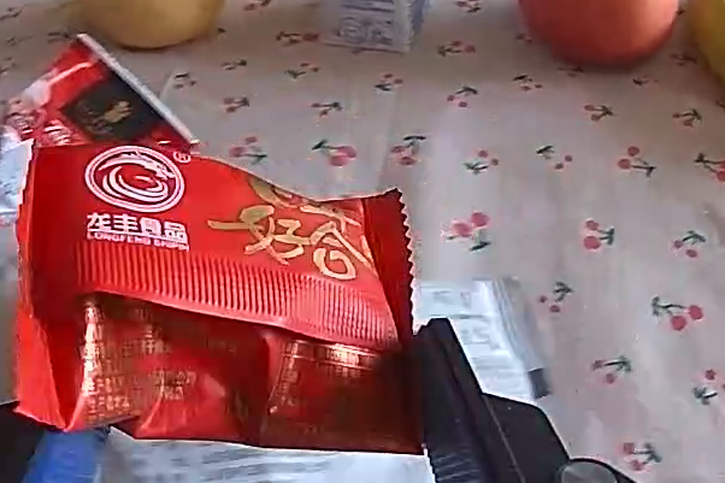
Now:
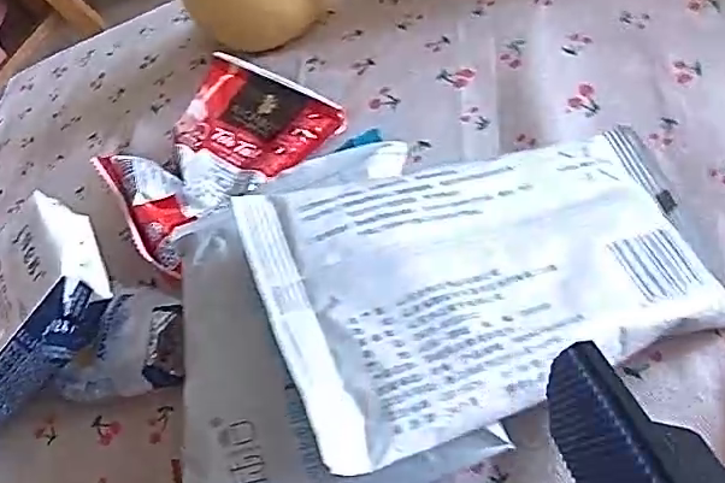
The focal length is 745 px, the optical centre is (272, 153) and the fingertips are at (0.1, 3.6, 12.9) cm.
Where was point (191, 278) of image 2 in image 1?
out of view
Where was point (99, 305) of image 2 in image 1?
out of view
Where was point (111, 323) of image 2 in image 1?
out of view
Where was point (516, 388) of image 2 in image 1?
out of view
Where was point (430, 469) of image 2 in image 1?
out of view
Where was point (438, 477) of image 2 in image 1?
out of view
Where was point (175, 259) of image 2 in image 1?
out of view
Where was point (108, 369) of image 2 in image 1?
out of view
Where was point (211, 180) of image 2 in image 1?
[26, 179]
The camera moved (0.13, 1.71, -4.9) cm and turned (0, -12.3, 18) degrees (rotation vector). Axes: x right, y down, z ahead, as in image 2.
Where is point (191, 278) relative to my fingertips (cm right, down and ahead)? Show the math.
In image 1: out of view, so can't triangulate
Depth ≈ 25.5 cm
Right of the camera = (x - centre x) * depth / focal length = (191 - 272) * 25.5 / 745 = -2.8 cm
Down from the camera = (y - centre y) * depth / focal length = (278 - 153) * 25.5 / 745 = 4.3 cm
Offset = (right, down, depth) - fingertips = (-2.8, 4.3, 25.5) - (0.1, 3.6, 12.9) = (-2.9, 0.7, 12.6) cm
Would the fingertips close on that exact spot? no
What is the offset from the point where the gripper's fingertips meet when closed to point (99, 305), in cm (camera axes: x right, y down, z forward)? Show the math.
In image 1: out of view, so can't triangulate
Depth ≈ 29.0 cm
Right of the camera ≈ -7.0 cm
Down from the camera ≈ 6.1 cm
Offset = (right, down, depth) - fingertips = (-7.0, 6.1, 29.0) - (0.1, 3.6, 12.9) = (-7.1, 2.5, 16.1) cm
Would the fingertips close on that exact spot? no
